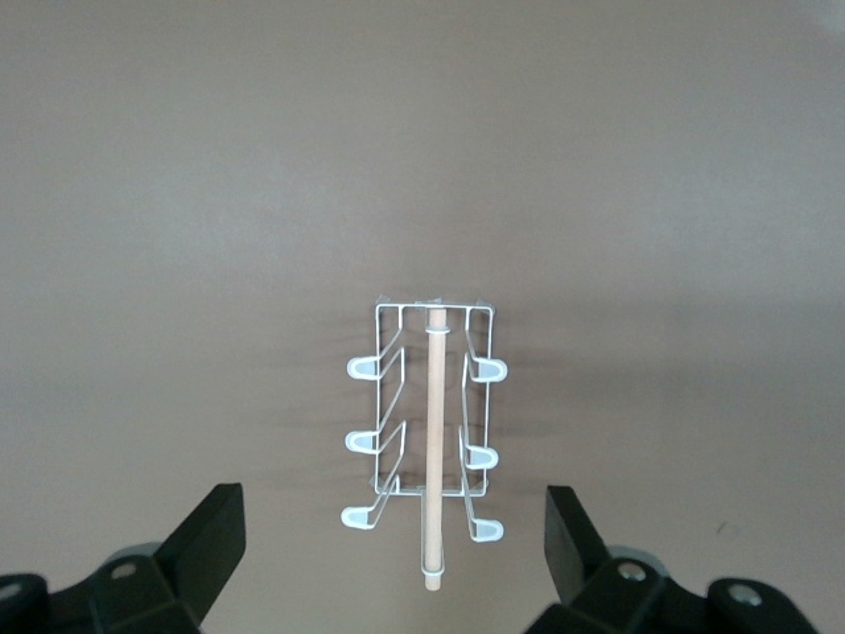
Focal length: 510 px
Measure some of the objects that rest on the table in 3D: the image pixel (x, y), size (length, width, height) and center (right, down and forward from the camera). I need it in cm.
1. white wire rack: [386, 369]; [24.8, 14.3, 17.6]; [0.6, 10.1, 51.4] cm

